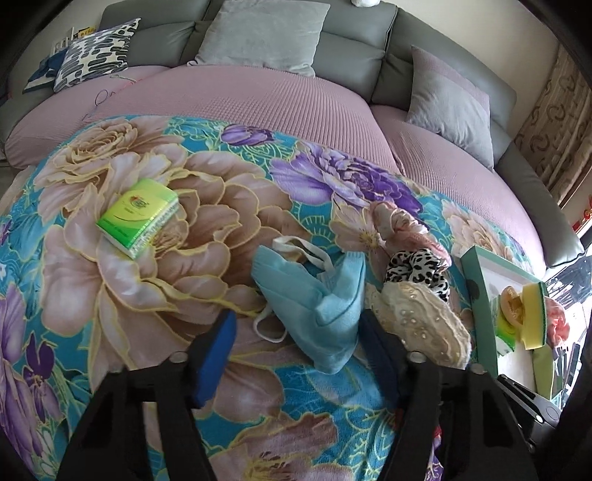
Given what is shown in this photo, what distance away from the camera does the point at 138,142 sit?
0.218 meters

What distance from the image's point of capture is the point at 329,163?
0.894ft

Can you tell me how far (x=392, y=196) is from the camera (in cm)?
27.0

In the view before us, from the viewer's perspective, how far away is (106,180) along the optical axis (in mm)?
173

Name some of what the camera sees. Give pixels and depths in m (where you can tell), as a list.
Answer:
- floral blanket (155,281): 0.145 m
- green tissue pack (136,217): 0.143 m
- light blue face mask (315,307)

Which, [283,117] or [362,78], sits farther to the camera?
[362,78]

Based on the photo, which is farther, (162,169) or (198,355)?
(162,169)

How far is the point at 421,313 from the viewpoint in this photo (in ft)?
0.370

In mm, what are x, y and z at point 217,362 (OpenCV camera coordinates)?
(-32, 45, 83)

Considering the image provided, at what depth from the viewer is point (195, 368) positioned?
0.069 metres

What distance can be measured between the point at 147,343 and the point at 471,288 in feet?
1.079

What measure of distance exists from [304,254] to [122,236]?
148 millimetres

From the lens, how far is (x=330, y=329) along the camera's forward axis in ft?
0.352

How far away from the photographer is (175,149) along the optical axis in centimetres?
22.2

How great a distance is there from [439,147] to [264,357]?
25.52 inches

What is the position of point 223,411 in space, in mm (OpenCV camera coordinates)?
(-45, 99, 114)

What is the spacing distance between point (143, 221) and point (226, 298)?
0.290 feet

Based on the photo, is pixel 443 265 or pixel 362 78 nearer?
pixel 443 265
